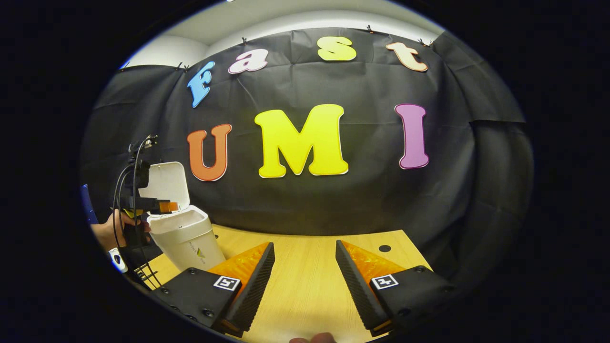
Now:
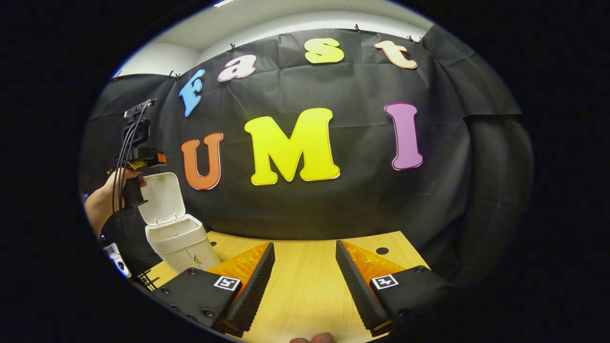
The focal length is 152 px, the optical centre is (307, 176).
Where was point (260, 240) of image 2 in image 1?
[263, 234]
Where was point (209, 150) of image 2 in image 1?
[217, 141]
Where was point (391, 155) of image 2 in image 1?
[398, 154]
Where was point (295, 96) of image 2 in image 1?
[307, 91]
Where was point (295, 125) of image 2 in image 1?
[306, 119]
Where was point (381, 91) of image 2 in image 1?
[391, 91]
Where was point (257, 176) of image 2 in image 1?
[265, 169]
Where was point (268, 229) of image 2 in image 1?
[272, 223]
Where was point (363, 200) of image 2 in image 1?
[369, 197]
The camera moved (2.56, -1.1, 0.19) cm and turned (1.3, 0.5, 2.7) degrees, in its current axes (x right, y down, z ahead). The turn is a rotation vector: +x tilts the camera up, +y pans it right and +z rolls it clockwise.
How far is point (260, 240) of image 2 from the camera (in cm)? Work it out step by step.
In image 1: (263, 234)
Lens distortion: too large to triangulate
Depth by eye ≈ 69.2 cm
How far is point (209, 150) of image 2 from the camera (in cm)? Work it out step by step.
In image 1: (217, 141)
Lens distortion: too large to triangulate
Depth by eye ≈ 63.1 cm
